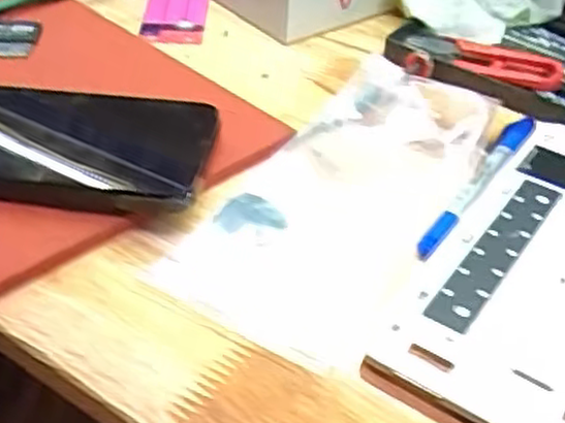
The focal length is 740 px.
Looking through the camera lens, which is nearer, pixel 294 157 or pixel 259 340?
pixel 259 340

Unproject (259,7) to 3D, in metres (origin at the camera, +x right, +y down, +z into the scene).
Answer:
(-0.014, -0.133, 0.488)

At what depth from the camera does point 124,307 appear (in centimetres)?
30.7

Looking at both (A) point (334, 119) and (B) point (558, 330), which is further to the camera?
(A) point (334, 119)

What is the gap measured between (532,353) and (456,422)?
0.045 meters

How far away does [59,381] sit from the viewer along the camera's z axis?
28.3 centimetres

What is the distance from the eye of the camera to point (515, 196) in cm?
36.4

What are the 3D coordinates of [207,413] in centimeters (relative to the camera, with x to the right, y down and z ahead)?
(-2.7, 7.3, 26.8)

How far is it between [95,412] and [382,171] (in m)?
0.185

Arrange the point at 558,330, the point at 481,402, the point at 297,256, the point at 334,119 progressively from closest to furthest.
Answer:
the point at 481,402
the point at 558,330
the point at 297,256
the point at 334,119

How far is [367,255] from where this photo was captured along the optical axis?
1.081ft

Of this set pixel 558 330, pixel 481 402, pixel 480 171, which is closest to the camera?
pixel 481 402

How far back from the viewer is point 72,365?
0.926 ft

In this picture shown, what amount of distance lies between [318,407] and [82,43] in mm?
290

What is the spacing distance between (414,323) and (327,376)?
0.147ft

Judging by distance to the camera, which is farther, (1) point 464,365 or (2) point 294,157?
(2) point 294,157

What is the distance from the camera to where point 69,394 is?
28.3cm

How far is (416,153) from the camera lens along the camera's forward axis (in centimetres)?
39.0

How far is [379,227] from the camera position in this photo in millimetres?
341

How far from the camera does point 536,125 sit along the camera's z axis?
40.6cm

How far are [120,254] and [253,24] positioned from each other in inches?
9.07

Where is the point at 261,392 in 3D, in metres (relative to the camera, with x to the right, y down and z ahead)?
(-0.008, 0.067, 0.276)

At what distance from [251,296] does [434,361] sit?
0.259 feet
